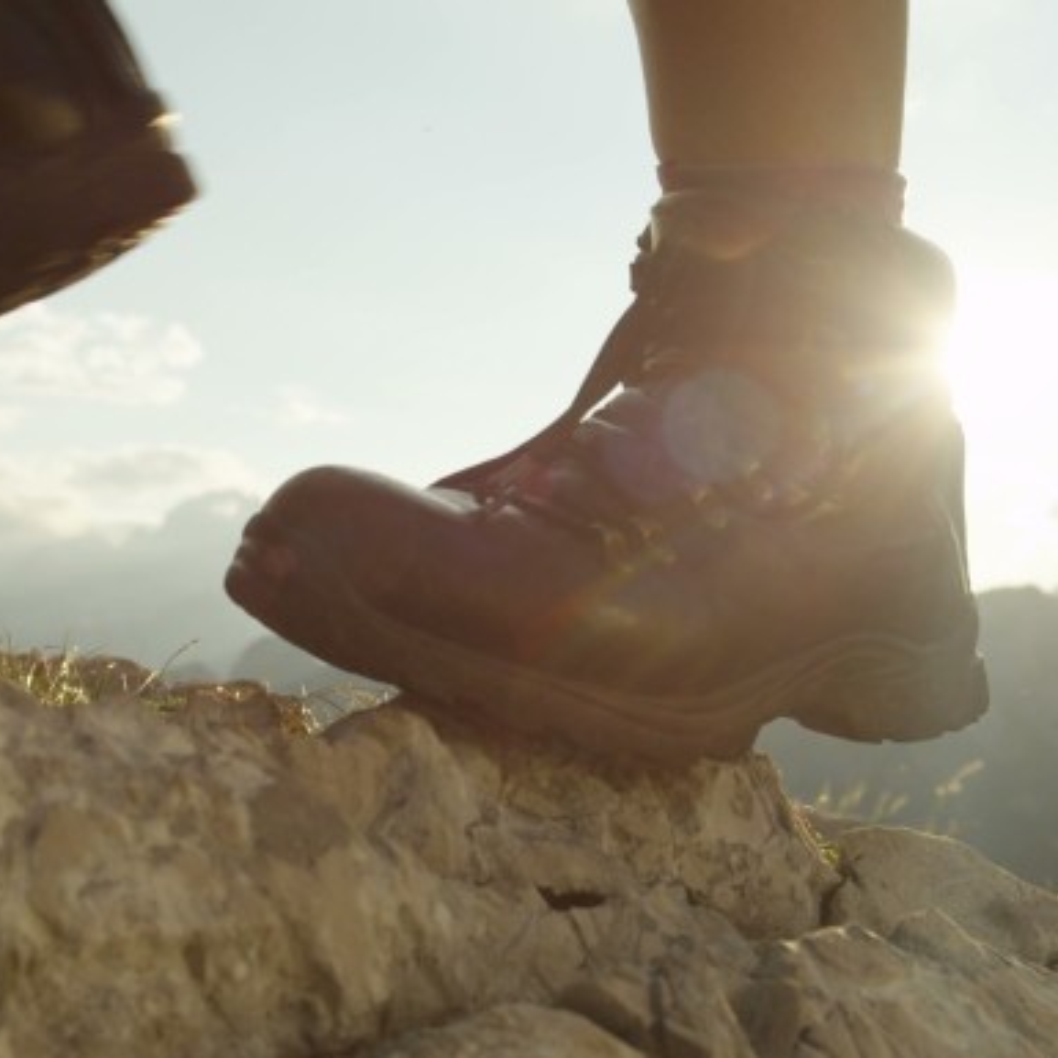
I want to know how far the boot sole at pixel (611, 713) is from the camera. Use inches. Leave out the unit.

31.8

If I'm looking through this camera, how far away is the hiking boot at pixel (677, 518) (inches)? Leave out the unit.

32.2

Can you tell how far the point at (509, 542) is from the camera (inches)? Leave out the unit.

31.5

